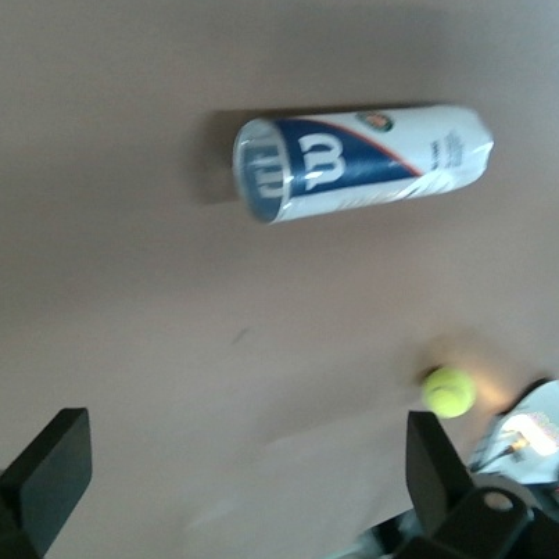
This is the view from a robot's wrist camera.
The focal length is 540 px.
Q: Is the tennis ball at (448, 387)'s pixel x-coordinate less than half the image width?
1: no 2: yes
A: 1
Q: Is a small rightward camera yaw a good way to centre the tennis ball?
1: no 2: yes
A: 2
